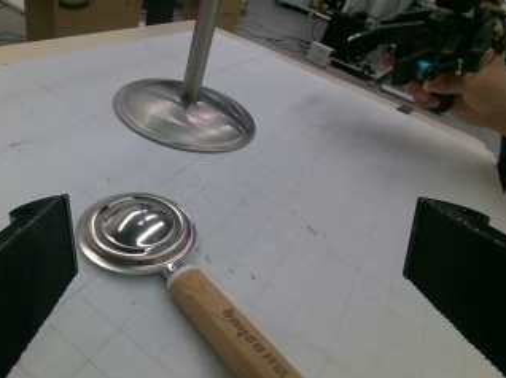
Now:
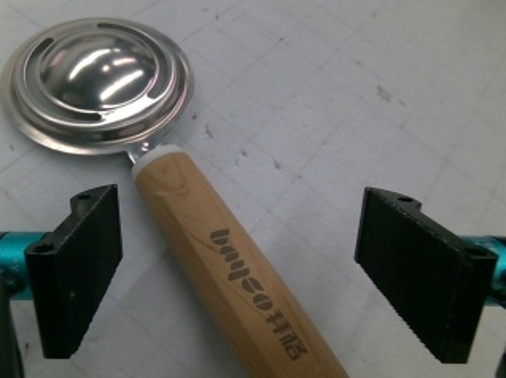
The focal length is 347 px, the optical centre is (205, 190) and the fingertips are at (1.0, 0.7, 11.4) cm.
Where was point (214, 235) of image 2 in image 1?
[224, 312]
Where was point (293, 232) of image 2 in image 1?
[269, 318]
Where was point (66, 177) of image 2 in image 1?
[123, 289]
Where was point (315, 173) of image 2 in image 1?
[277, 281]
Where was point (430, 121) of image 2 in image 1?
[343, 245]
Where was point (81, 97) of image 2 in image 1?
[129, 240]
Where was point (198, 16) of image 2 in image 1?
[191, 189]
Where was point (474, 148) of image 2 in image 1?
[374, 260]
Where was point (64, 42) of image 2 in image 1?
[115, 208]
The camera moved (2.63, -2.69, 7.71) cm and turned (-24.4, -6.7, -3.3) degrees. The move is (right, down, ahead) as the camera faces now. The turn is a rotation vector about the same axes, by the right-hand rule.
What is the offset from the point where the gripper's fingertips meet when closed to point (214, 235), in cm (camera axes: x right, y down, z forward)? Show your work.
Same point in image 1: (224, 312)
Lens distortion: small
Corrected for the turn = (224, 312) rotated by (24.4, 6.7, 3.3) degrees = (261, 162)
Shift in y = 162 − 235 = -73 px
Pixels from centre = 162 − 190 = -28 px
Depth = (focal length × move down − pixels from centre × move ahead) / shift = (347 × (-2.69) − (-28) × 7.71) / (-73) = (-933.43 − (-215.88)) / (-73) = -717.55 / (-73) = 9.8 cm
Right of the camera = (x − centre x) × depth / focal length = (214 − 205) × 9.8 / 347 = 0.3 cm
Down from the camera = (y − centre y) × depth / focal length = (235 − 190) × 9.8 / 347 = 1.3 cm
Offset = (right, down, depth) − fingertips = (0.3, 1.3, 9.8) − (1.0, 0.7, 11.4) = (-0.7, 0.6, -1.6) cm
Is that point where the fingertips would close? yes
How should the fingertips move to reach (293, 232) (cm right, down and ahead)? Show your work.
Same point in image 1: (269, 318)
Lens distortion: small
Corrected for the turn = (269, 318) rotated by (24.4, 6.7, 3.3) degrees = (304, 170)
Shift in y = 170 − 232 = -62 px
Pixels from centre = 170 − 190 = -20 px
Depth = (focal length × move down − pixels from centre × move ahead) / shift = (347 × (-2.69) − (-20) × 7.71) / (-62) = (-933.43 − (-154.2)) / (-62) = -779.23 / (-62) = 12.6 cm
Right of the camera = (x − centre x) × depth / focal length = (293 − 205) × 12.6 / 347 = 3.2 cm
Down from the camera = (y − centre y) × depth / focal length = (232 − 190) × 12.6 / 347 = 1.5 cm
Offset = (right, down, depth) − fingertips = (3.2, 1.5, 12.6) − (1.0, 0.7, 11.4) = (2.2, 0.8, 1.2) cm
Is that point where the fingertips would close? maybe
